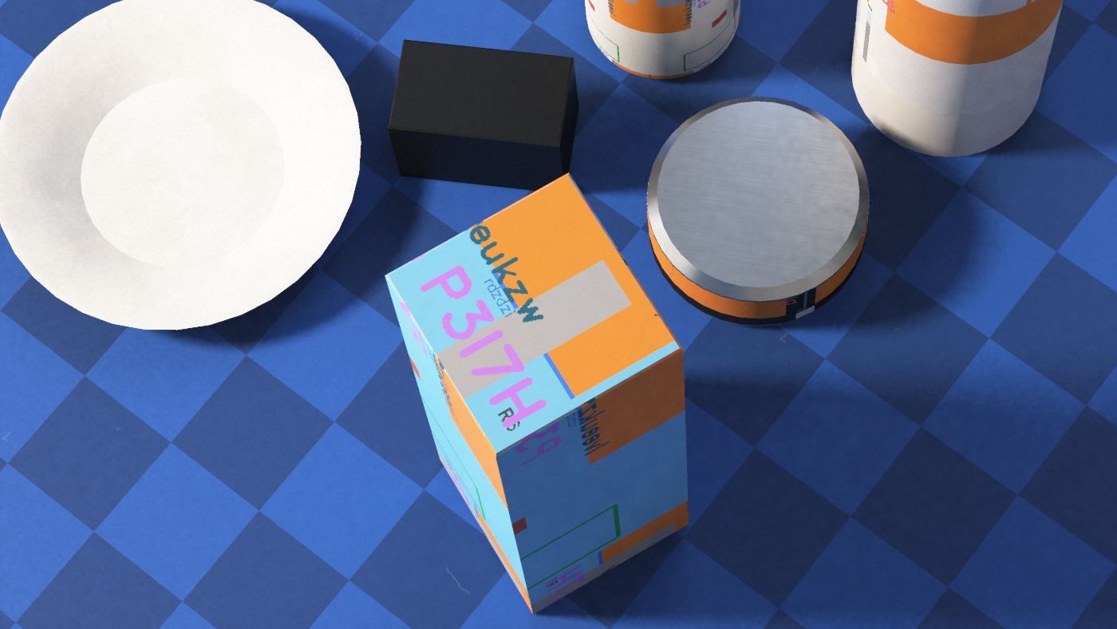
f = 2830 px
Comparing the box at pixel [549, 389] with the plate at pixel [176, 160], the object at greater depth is the plate.
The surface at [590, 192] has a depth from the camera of 44.1 inches.
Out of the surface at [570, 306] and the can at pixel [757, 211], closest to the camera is the surface at [570, 306].
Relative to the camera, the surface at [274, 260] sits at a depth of 43.4 inches.
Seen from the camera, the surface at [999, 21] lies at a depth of 39.7 inches.
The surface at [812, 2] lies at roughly 45.1 inches from the camera.
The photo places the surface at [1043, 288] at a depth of 43.2 inches.
